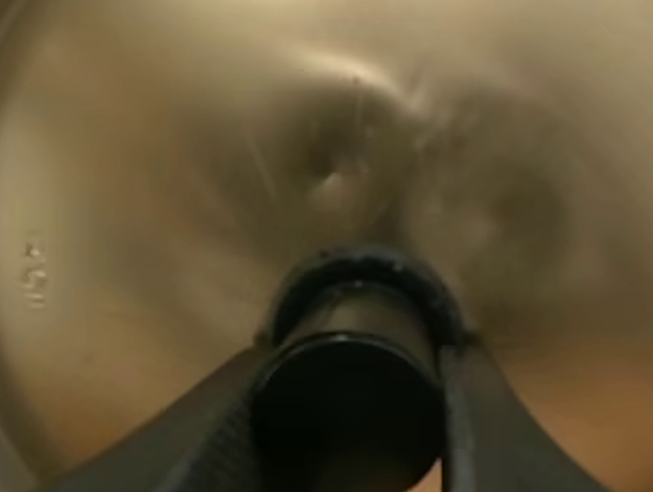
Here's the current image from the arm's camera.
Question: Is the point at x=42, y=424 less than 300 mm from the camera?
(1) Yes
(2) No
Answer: 1

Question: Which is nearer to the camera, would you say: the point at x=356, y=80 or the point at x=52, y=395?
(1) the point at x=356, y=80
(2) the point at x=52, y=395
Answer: 1

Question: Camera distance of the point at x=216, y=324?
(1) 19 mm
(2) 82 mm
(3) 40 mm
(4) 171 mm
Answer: 4

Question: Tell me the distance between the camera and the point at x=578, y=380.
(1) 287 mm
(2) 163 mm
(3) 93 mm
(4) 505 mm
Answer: 2

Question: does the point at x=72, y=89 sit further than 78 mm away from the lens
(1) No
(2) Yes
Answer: 2

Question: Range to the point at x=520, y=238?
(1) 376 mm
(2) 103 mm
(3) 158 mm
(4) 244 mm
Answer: 3

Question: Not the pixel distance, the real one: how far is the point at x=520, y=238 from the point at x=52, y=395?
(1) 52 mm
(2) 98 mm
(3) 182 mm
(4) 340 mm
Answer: 2

